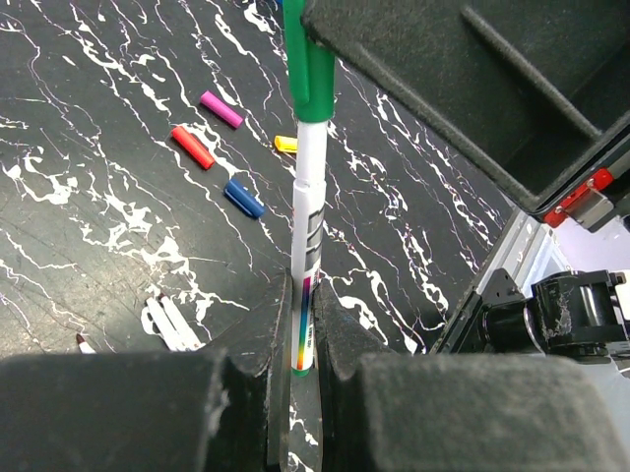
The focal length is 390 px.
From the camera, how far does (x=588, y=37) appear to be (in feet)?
0.312

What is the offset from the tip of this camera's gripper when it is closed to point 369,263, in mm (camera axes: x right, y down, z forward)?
(66, 7, 257)

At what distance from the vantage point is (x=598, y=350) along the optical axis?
358mm

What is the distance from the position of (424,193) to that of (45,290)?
1.383ft

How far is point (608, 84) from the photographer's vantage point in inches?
3.86

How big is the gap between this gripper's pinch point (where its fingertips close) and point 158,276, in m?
0.174

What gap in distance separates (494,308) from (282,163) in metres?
0.303

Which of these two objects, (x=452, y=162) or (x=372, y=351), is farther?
(x=452, y=162)

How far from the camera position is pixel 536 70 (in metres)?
0.092

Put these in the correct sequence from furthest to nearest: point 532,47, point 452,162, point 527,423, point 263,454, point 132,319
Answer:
point 452,162 → point 132,319 → point 532,47 → point 263,454 → point 527,423

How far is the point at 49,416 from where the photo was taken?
31mm

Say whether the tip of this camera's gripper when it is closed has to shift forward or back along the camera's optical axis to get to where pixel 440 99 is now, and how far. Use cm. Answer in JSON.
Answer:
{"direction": "back", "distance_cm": 5.4}

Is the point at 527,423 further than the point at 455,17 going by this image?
No

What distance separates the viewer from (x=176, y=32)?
0.372 m

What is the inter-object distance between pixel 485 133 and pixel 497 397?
88 millimetres

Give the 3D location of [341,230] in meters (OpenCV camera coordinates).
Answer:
(0.034, -0.008, 0.400)

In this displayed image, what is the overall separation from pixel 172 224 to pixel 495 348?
381 mm

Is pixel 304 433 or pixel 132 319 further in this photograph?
pixel 304 433

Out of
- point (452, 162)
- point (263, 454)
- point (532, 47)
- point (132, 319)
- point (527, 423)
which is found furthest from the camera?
point (452, 162)

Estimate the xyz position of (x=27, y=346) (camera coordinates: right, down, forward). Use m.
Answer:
(-0.169, 0.065, 0.229)

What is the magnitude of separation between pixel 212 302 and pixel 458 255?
334 mm

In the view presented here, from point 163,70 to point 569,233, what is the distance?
25.97 inches

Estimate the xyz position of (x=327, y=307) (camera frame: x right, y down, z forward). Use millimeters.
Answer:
(6, 20, 113)

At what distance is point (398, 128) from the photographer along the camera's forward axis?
522mm

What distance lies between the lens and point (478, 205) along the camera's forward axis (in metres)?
0.568

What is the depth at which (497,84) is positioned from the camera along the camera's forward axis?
0.315 feet

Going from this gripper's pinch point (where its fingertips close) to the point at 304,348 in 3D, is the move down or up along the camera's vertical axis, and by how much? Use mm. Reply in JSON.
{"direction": "down", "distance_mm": 25}
